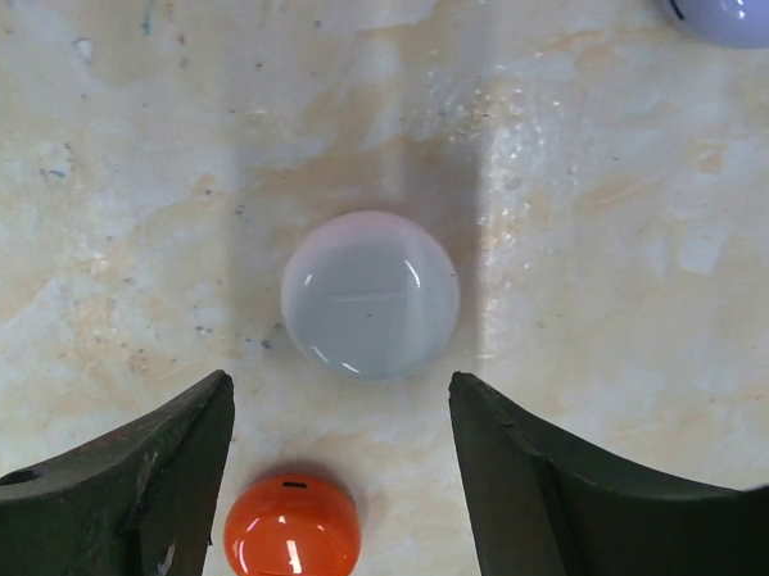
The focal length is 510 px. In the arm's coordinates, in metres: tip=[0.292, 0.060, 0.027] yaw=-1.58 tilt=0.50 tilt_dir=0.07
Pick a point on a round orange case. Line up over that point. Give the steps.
Round orange case: at (292, 534)
Where the gripper would land: (348, 357)
Error right in the picture ≈ -0.018 m
Error up in the picture ≈ -0.059 m
Picture right, in the arm's axes = (cos(yaw), sin(yaw)) = (cos(-1.58), sin(-1.58)) = (-0.009, -1.000)
Picture up, in the arm's axes = (-sin(yaw), cos(yaw)) = (1.000, -0.009)
Move = error right · picture right + error up · picture up = -0.018 · (-0.009, -1.000) + (-0.059) · (1.000, -0.009) = (-0.059, 0.019) m
New position = tip + move = (0.292, 0.060) + (-0.059, 0.019) = (0.233, 0.079) m
Length of the move = √((-0.059)² + 0.019²) = 0.062 m
Lined up already (within 0.02 m)? 0.062 ≥ 0.02, so no
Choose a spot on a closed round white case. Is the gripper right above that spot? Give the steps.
Closed round white case: at (370, 293)
Where the gripper would land: (348, 357)
Error right in the picture ≈ 0.006 m
Error up in the picture ≈ 0.030 m
Picture right, in the arm's axes = (cos(yaw), sin(yaw)) = (cos(-1.58), sin(-1.58)) = (-0.009, -1.000)
Picture up, in the arm's axes = (-sin(yaw), cos(yaw)) = (1.000, -0.009)
Move = error right · picture right + error up · picture up = 0.006 · (-0.009, -1.000) + 0.030 · (1.000, -0.009) = (0.030, -0.006) m
New position = tip + move = (0.292, 0.060) + (0.030, -0.006) = (0.322, 0.054) m
Length of the move = √(0.030² + (-0.006)²) = 0.031 m
Lined up (within 0.02 m)? 0.031 ≥ 0.02, so no
